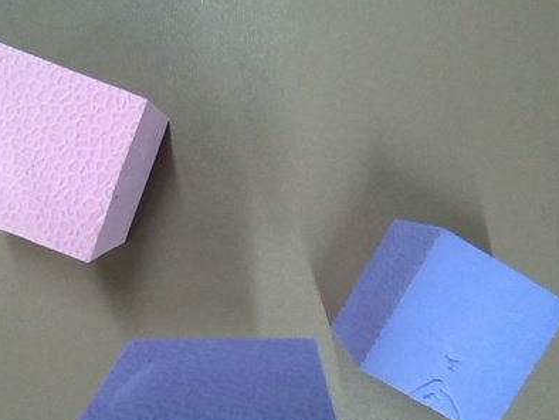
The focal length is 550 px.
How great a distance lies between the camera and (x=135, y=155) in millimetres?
204

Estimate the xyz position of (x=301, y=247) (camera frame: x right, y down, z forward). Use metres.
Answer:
(0.010, 0.018, 0.259)

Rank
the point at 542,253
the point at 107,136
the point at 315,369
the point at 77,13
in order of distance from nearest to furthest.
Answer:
the point at 315,369 < the point at 107,136 < the point at 77,13 < the point at 542,253

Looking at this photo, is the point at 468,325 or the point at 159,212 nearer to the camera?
the point at 468,325

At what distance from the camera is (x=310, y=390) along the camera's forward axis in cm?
13.3

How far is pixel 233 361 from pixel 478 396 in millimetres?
110

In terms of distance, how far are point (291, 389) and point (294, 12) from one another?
0.179 m

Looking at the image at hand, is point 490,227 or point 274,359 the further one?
point 490,227

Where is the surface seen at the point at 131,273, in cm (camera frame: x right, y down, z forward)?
(-7.0, 3.0, 25.3)

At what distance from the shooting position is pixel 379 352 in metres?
0.202

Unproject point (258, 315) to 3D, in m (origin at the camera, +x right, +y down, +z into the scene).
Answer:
(-0.010, 0.051, 0.259)

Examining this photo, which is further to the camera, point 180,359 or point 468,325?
point 468,325

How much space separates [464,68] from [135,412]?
214 mm

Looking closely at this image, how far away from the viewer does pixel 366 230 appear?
261 millimetres

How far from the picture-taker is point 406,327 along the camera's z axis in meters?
0.203

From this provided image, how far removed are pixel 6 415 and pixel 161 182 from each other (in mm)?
136

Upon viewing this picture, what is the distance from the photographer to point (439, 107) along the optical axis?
26.2cm

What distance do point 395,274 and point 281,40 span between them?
116 mm

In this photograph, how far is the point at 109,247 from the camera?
22.0 cm

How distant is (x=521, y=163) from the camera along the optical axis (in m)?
0.266

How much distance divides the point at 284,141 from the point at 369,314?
8.8cm

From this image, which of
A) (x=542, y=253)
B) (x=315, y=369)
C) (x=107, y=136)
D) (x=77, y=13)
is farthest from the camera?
(x=542, y=253)

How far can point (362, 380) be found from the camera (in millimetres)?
265
